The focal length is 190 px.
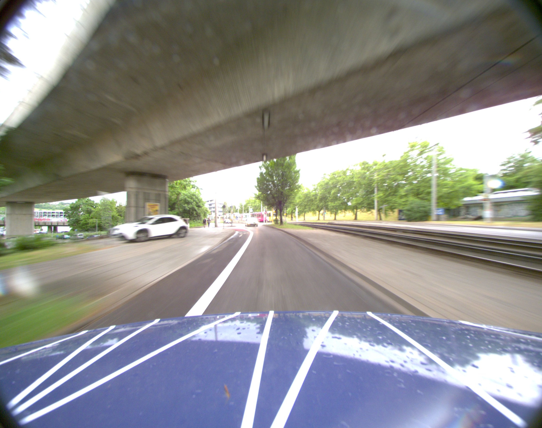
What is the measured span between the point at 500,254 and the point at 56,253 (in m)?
19.4

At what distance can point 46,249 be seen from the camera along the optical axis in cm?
1064

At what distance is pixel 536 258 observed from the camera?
6.10 meters

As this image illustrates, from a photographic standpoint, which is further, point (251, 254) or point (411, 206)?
point (411, 206)

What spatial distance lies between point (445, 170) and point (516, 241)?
25729mm

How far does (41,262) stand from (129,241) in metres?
3.20

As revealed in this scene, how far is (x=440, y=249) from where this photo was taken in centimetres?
838

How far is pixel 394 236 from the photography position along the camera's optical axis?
39.0ft

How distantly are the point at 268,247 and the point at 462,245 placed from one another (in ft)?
29.1

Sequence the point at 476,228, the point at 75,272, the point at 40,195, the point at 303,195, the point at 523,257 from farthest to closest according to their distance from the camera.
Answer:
1. the point at 303,195
2. the point at 40,195
3. the point at 476,228
4. the point at 523,257
5. the point at 75,272

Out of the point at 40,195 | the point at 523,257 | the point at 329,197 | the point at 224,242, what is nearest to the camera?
the point at 523,257

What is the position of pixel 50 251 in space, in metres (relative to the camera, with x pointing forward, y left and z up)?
(10.38, 12.06, -1.91)

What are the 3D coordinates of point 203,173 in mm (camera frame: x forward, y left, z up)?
(20989, 7534, 4738)

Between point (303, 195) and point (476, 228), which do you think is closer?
point (476, 228)

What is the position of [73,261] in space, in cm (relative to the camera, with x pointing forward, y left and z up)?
(671, 700, -162)

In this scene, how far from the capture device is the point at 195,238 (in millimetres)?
13424

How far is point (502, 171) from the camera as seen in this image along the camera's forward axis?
49.7m

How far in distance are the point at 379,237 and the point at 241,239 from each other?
31.7ft

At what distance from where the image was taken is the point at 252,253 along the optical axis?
837cm

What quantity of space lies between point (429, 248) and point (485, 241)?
445 cm

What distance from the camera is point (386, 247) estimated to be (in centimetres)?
889

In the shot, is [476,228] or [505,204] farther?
[505,204]

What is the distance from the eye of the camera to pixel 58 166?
20502 mm
